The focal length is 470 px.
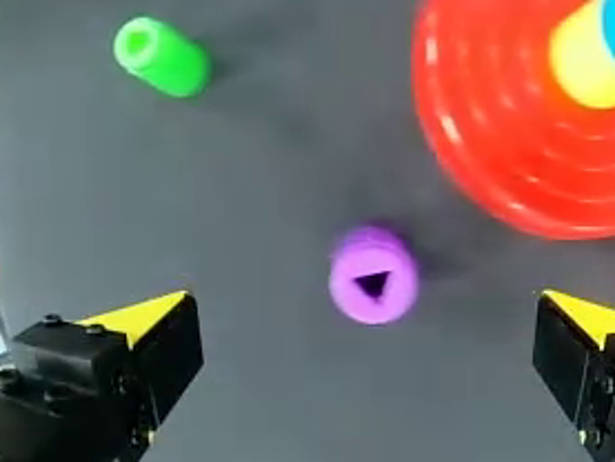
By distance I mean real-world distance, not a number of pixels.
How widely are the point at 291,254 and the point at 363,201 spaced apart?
0.140ft

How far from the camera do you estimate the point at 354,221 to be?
221 millimetres

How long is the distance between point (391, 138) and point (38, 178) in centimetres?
20.5

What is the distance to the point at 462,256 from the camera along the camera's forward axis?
215 millimetres

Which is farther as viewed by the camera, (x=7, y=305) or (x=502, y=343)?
(x=7, y=305)

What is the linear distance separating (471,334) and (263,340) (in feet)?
0.337

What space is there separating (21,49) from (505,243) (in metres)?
0.304

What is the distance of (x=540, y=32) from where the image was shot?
17.7 cm

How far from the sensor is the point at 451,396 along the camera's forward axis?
0.223m

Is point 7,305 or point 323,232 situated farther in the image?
point 7,305

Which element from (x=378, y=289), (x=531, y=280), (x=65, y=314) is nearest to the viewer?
(x=378, y=289)

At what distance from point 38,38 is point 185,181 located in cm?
13.9

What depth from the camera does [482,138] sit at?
0.612 feet

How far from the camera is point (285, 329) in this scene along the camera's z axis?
23.2cm

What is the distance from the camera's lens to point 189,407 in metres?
0.245

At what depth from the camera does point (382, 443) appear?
231 mm

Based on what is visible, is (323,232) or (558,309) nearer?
(558,309)

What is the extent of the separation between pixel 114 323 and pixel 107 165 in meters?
0.164

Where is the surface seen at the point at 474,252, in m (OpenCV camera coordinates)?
(0.078, 0.012, 0.214)

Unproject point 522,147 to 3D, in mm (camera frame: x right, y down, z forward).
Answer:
(92, -34, 184)

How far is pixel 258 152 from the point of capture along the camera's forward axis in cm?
22.5

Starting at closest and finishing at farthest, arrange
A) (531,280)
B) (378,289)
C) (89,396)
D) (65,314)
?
(89,396)
(378,289)
(531,280)
(65,314)

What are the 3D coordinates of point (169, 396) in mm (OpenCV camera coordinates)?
(-34, 41, 107)
